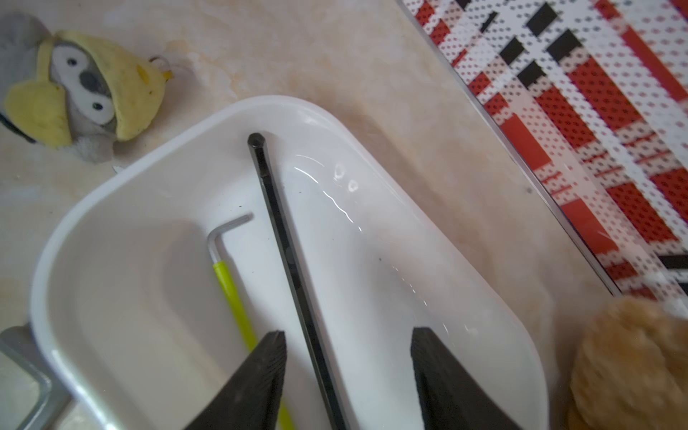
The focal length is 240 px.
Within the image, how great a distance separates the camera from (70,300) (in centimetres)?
10.8

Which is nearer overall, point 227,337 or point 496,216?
point 227,337

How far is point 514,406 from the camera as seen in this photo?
144 millimetres

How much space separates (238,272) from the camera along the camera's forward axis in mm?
178

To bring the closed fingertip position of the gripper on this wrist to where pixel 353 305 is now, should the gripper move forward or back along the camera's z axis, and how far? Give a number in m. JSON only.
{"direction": "forward", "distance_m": 0.092}

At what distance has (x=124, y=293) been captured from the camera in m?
0.135

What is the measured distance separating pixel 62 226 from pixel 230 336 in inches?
4.14

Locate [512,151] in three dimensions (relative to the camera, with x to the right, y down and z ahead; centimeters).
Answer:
(20.0, -6.8, 28.9)

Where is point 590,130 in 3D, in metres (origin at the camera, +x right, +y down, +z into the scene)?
(0.241, -0.075, 0.236)

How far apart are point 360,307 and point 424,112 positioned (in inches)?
7.74

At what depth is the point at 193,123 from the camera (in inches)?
7.76

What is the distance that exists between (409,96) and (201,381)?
290 millimetres

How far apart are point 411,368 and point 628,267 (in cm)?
27.6

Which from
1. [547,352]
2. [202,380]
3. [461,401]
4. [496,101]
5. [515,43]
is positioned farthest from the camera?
[496,101]

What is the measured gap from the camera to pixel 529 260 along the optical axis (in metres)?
0.237

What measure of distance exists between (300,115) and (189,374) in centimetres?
16.7

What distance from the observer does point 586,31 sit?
0.676ft

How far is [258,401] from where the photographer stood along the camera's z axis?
7.8 centimetres

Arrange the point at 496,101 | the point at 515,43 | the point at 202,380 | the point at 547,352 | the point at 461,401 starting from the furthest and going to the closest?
the point at 496,101
the point at 515,43
the point at 547,352
the point at 202,380
the point at 461,401

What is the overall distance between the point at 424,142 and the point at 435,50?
124 mm

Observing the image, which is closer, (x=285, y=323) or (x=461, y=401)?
(x=461, y=401)

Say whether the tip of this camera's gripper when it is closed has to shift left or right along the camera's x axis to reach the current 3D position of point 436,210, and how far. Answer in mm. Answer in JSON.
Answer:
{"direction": "right", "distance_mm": 86}

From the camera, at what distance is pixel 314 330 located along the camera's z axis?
0.175 metres

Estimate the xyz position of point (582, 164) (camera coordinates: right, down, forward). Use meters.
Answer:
(0.250, -0.047, 0.253)

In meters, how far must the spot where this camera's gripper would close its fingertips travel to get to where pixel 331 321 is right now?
0.091

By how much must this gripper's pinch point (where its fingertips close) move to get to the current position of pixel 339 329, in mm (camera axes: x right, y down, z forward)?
(-5, 32, 86)
